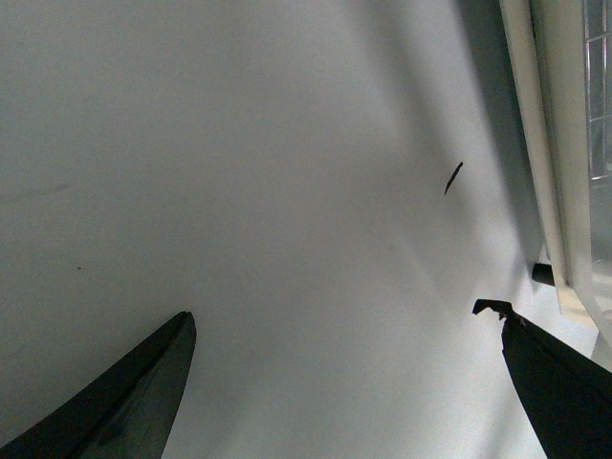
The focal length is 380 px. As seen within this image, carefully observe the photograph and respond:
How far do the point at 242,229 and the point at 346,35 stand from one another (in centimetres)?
7.3

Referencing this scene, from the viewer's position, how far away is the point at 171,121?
90mm

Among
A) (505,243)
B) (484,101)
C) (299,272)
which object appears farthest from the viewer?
(505,243)

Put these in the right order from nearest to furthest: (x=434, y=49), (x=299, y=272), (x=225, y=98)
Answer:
1. (x=225, y=98)
2. (x=299, y=272)
3. (x=434, y=49)

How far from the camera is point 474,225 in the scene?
22.4 cm

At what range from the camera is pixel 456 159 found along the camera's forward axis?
19.4cm

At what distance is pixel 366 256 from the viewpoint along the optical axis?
0.496 ft

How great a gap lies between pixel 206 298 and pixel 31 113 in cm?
5.7

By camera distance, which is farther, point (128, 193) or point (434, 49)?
point (434, 49)

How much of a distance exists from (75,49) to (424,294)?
6.73 inches

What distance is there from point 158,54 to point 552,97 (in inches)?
6.35

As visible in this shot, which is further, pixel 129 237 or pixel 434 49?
pixel 434 49

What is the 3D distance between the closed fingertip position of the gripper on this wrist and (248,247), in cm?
3.2

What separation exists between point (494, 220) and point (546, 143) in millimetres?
72

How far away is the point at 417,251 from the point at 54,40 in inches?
6.06

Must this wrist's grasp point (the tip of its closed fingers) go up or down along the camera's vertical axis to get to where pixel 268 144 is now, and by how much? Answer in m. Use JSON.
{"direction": "up", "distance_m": 0.047}

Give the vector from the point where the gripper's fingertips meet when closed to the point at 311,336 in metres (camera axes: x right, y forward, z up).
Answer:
(-0.007, 0.033, -0.014)

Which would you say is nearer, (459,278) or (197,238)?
(197,238)

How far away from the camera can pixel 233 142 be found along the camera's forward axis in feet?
0.33

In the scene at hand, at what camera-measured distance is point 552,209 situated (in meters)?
0.22

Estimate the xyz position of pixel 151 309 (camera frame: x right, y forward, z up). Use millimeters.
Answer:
(-38, 93, -18)

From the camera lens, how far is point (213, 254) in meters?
0.10

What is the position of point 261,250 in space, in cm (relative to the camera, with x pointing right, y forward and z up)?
(-1.3, 11.4, -0.4)

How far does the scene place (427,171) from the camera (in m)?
0.17

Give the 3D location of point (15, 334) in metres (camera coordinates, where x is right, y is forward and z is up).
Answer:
(-0.058, 0.075, -0.020)

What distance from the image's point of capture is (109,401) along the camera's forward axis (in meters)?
0.07

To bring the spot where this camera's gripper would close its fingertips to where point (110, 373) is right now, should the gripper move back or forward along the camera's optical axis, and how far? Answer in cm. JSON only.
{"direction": "back", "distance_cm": 2.8}
